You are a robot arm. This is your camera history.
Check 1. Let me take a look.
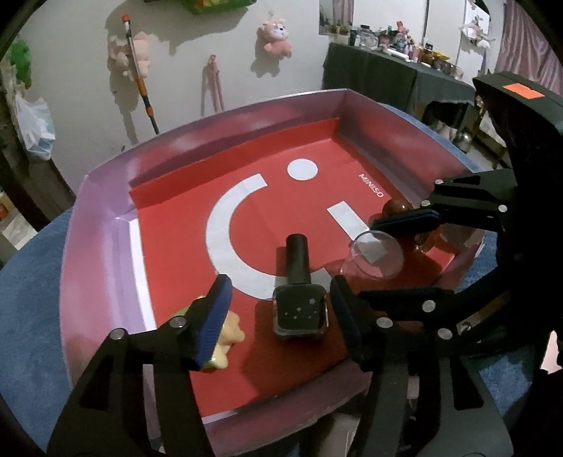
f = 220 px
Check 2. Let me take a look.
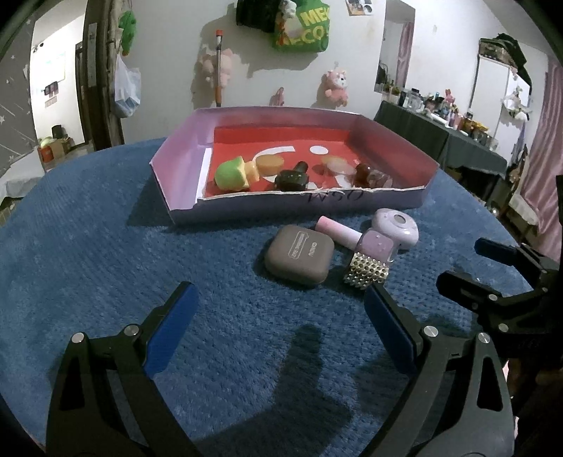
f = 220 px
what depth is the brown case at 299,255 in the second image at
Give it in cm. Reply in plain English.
The camera's distance to the brown case at 299,255 in the second image comes out to 15.8 cm.
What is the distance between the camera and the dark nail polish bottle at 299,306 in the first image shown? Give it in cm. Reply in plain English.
The camera sees the dark nail polish bottle at 299,306 in the first image shown at a depth of 12.3 cm.
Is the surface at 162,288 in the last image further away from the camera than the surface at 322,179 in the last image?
no
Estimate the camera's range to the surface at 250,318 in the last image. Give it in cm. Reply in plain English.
The surface at 250,318 in the last image is at a depth of 13.5 cm.
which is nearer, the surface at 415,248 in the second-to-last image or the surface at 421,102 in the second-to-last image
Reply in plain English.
Looking at the surface at 415,248 in the second-to-last image and the surface at 421,102 in the second-to-last image, the camera sits closer to the surface at 415,248 in the second-to-last image.
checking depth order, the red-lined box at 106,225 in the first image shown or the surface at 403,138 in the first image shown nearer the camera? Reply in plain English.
Of the red-lined box at 106,225 in the first image shown and the surface at 403,138 in the first image shown, the shallower in depth is the red-lined box at 106,225 in the first image shown.
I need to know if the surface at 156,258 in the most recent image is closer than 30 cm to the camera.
yes
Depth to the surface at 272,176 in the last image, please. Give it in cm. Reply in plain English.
The image puts the surface at 272,176 in the last image at a depth of 27.9 cm.
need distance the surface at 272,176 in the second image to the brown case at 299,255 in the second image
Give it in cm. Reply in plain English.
In the real scene, the surface at 272,176 in the second image and the brown case at 299,255 in the second image are separated by 14.9 cm, point to point.
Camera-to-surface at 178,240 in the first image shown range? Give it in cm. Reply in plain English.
In camera coordinates, the surface at 178,240 in the first image shown has a depth of 17.8 cm.
